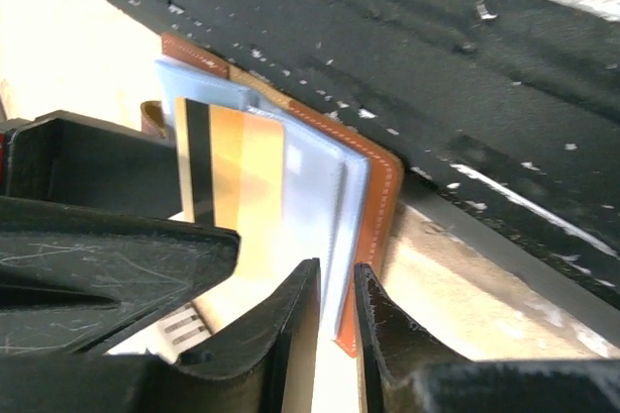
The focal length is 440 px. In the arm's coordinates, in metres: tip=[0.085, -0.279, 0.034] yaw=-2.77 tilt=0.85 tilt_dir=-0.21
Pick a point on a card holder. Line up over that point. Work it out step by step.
Card holder: at (380, 198)
Spot straight below the gripper: (374, 251)
Gap right in the picture: about 0.004 m
Gap up in the picture: about 0.023 m
Picture right, in the arm's axes = (cos(yaw), sin(yaw)) = (cos(-2.77), sin(-2.77)) = (-0.932, -0.363)
Picture up, in the arm's axes = (-sin(yaw), cos(yaw)) = (0.363, -0.932)
Move = gap right * picture right + gap up * picture up = 0.004 * (-0.932, -0.363) + 0.023 * (0.363, -0.932) = (0.005, -0.023) m
Target = tip + move = (0.085, -0.279) + (0.005, -0.023) = (0.090, -0.302) m
Distance to move = sqrt(0.005^2 + (-0.023)^2) = 0.024 m
Lined up to begin with (within 0.02 m)? 0.024 >= 0.02, so no
